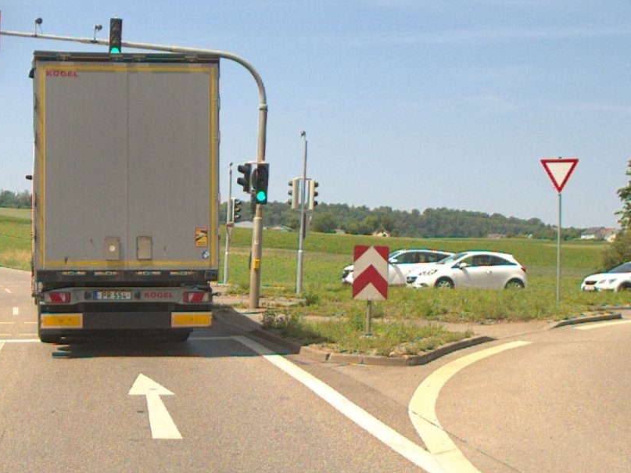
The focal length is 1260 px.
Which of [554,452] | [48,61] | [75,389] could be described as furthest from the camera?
[48,61]

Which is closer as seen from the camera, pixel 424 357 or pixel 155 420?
pixel 155 420

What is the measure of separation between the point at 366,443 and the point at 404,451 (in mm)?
484

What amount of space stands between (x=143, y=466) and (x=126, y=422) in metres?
2.27

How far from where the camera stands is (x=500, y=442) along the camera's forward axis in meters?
10.7

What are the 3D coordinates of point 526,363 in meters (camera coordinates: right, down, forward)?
(2.81, 1.63, 17.44)

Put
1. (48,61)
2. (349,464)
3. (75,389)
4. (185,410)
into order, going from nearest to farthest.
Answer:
(349,464) < (185,410) < (75,389) < (48,61)

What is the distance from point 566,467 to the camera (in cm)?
958

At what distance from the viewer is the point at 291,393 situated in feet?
44.2

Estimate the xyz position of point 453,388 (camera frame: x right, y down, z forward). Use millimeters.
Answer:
(1503, 1614, 14287)

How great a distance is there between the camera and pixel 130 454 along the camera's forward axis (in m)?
9.37

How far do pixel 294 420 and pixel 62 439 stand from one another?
241 cm

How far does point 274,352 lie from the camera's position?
59.0 feet

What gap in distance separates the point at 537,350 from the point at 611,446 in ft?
28.3

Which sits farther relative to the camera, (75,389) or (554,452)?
(75,389)

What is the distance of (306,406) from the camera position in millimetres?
12426

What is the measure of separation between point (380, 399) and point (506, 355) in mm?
5573

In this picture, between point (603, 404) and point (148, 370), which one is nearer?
point (603, 404)

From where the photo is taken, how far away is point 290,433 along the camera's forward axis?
10824mm

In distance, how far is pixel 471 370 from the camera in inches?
635

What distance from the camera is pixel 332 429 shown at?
36.2 ft

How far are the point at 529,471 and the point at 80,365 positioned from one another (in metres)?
8.25

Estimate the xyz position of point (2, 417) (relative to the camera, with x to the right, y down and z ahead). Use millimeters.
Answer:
(-2771, 1537, 10976)
